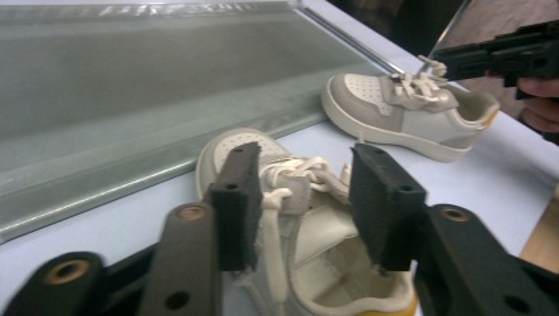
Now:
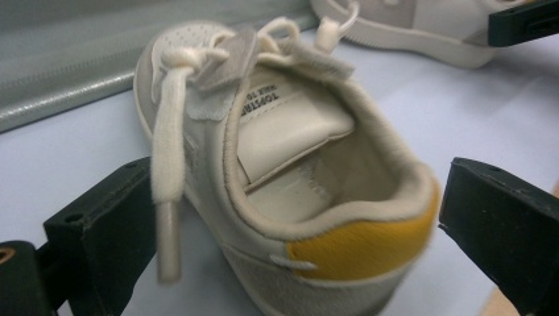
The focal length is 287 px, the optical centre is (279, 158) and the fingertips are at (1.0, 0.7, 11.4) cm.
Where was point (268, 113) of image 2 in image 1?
[305, 218]
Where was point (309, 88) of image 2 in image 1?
[332, 201]
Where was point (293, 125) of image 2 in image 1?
[323, 228]
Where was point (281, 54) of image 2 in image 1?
[318, 183]
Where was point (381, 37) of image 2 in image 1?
[377, 136]
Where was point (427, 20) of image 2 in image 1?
[412, 128]
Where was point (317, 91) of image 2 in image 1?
[337, 204]
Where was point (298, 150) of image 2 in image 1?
[326, 245]
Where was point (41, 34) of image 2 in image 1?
[118, 125]
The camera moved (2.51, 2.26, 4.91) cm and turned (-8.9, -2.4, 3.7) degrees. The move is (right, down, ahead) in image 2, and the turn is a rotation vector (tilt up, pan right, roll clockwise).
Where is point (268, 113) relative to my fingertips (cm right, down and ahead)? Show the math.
In image 1: (305, 218)
Lens distortion: small
Corrected for the turn = (305, 218) rotated by (8.9, 2.4, -3.7) degrees = (319, 171)
Disparity in y = 171 - 113 = 58 px
Pixels from centre = 171 - 158 = 13 px
Depth = (focal length × move down - pixels from centre × move ahead) / disparity = (287 × 2.26 - 13 × 4.91) / 58 = (648.62 - 63.83) / 58 = 584.79 / 58 = 10.1 cm
Right of the camera = (x - centre x) × depth / focal length = (268 - 279) × 10.1 / 287 = -0.4 cm
Down from the camera = (y - centre y) × depth / focal length = (113 - 158) × 10.1 / 287 = -1.6 cm
From the fingertips = (right, down, depth) - fingertips = (-0.4, -1.6, 10.1) - (1.0, 0.7, 11.4) = (-1.4, -2.3, -1.3) cm
Between the fingers? no
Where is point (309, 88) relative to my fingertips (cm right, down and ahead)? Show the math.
In image 1: (332, 201)
Lens distortion: small
Corrected for the turn = (332, 201) rotated by (8.9, 2.4, -3.7) degrees = (345, 152)
Disparity in y = 152 - 88 = 64 px
Pixels from centre = 152 - 158 = -6 px
Depth = (focal length × move down - pixels from centre × move ahead) / disparity = (287 × 2.26 - (-6) × 4.91) / 64 = (648.62 - (-29.46)) / 64 = 678.08 / 64 = 10.6 cm
Right of the camera = (x - centre x) × depth / focal length = (309 - 279) × 10.6 / 287 = 1.1 cm
Down from the camera = (y - centre y) × depth / focal length = (88 - 158) × 10.6 / 287 = -2.6 cm
From the fingertips = (right, down, depth) - fingertips = (1.1, -2.6, 10.6) - (1.0, 0.7, 11.4) = (0.1, -3.3, -0.8) cm
Between the fingers? no
